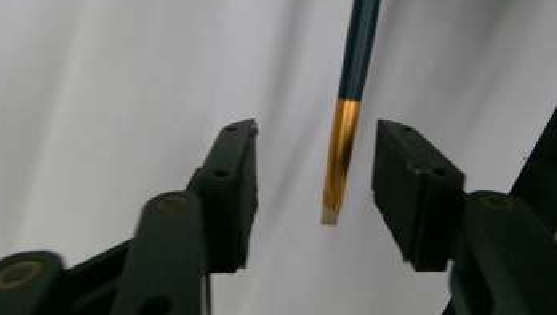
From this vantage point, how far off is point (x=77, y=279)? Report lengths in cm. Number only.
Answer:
6.7
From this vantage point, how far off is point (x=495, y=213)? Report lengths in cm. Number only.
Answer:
6.7
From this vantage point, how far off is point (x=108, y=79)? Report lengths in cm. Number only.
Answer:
14.5
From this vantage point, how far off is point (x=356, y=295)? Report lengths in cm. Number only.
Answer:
17.5
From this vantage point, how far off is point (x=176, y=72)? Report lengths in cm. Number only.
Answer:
14.6
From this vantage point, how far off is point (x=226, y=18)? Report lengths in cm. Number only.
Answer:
14.2
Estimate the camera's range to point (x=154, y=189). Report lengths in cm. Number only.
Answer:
15.7
